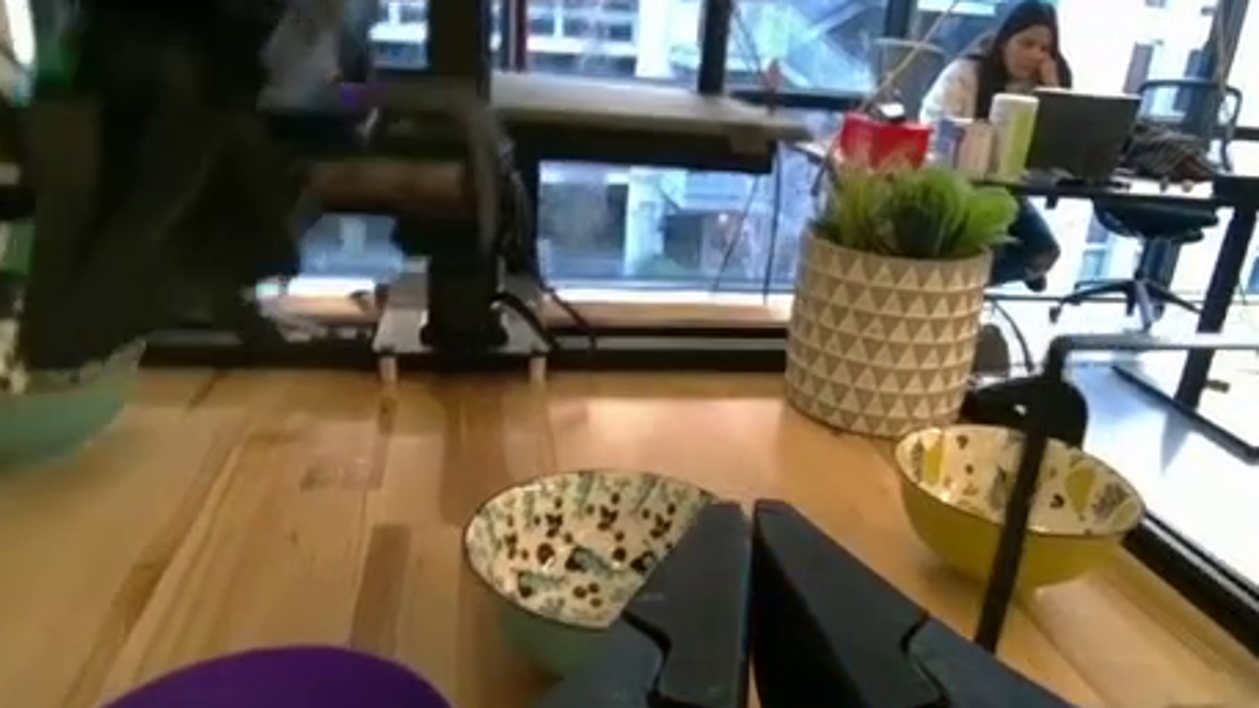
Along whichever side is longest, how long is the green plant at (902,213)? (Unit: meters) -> 0.129 m
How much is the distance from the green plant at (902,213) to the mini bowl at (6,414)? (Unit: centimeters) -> 53.1 cm
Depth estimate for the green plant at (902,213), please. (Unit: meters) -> 0.594 m
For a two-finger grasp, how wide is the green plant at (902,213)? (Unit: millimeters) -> 60 mm
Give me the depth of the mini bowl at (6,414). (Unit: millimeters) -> 454 mm
